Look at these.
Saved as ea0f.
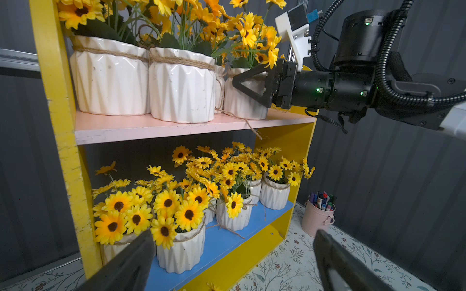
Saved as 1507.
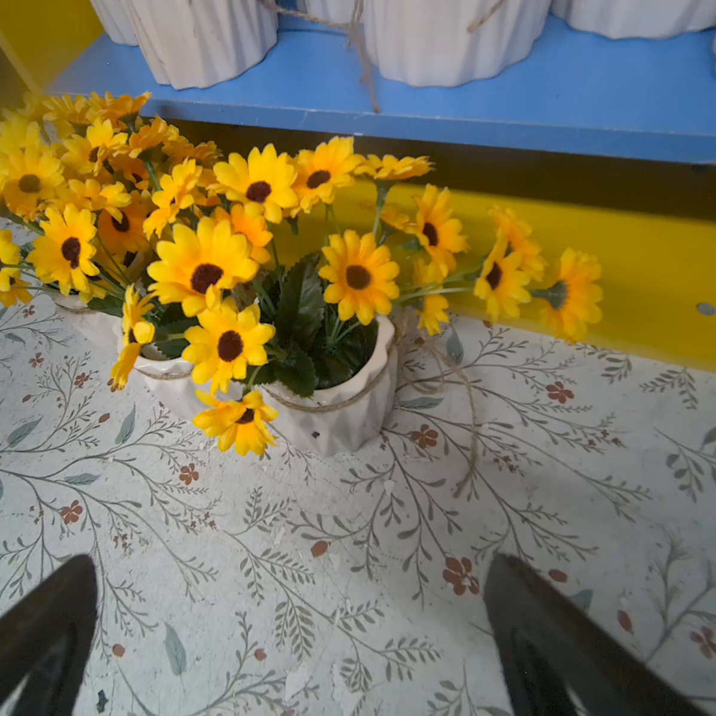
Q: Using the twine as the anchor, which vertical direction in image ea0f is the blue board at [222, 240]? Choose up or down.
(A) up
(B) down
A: (B) down
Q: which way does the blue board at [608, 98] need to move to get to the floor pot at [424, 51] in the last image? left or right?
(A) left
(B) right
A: (A) left
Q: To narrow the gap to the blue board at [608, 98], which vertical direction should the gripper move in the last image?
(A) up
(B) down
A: (A) up
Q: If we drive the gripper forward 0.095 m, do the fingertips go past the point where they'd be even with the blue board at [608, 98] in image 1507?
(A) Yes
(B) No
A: (B) No
